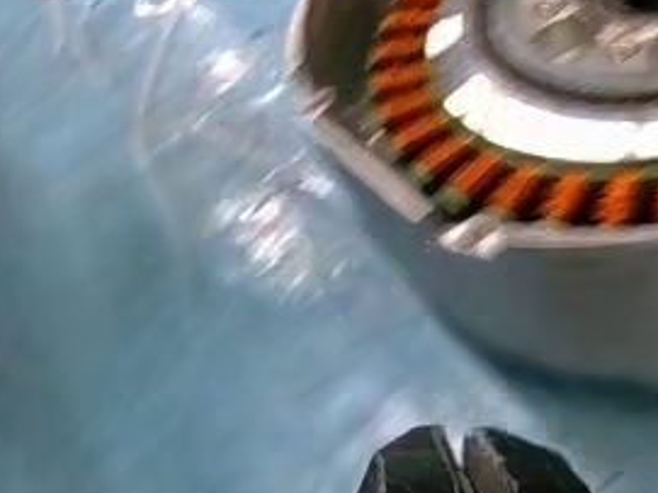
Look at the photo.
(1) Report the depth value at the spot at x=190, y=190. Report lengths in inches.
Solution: Roughly 7.0 in.
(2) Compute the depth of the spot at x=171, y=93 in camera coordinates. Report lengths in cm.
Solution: Roughly 20.3 cm.
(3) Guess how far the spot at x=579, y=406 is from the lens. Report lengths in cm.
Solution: Somewhere near 11.9 cm.
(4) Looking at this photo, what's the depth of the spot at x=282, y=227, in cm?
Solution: Depth: 16.2 cm.
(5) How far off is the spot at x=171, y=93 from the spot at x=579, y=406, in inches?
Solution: Estimated: 4.6 in.
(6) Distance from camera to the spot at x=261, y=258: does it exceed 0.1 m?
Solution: yes
